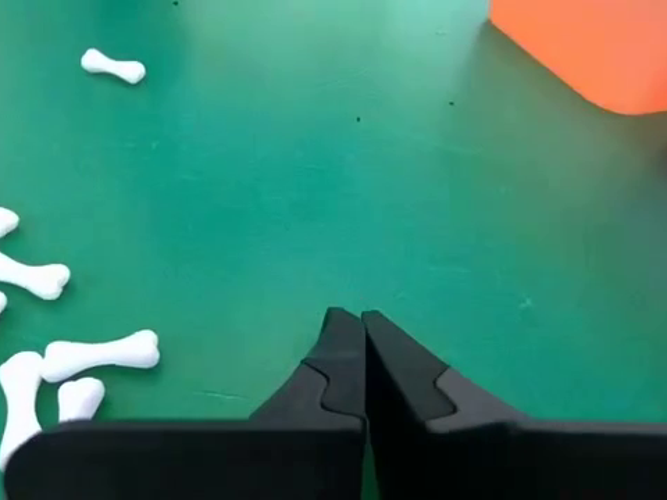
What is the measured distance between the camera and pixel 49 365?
0.092 metres

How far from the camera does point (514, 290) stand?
10.9 centimetres

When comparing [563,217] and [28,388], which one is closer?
[28,388]

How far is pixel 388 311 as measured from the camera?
115 millimetres

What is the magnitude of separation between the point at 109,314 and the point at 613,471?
95mm

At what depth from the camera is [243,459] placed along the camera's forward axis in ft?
0.112

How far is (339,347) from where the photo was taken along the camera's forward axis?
8.2cm

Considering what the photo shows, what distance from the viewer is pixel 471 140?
0.145 metres

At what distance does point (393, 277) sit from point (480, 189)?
3.7 centimetres

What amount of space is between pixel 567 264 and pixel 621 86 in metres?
0.117

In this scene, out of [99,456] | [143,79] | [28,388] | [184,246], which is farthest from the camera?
[143,79]

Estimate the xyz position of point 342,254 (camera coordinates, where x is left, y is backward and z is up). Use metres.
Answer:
(-0.002, -0.124, -0.001)

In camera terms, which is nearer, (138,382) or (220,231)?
(138,382)

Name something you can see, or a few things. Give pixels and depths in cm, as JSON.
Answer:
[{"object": "orange bin", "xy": [628, 49], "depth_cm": 18.5}]

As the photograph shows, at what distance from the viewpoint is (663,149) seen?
0.567ft

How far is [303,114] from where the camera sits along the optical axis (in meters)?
0.143

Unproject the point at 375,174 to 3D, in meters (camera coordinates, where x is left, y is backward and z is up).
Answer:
(-0.012, -0.129, 0.022)

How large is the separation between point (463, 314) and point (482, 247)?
19 millimetres
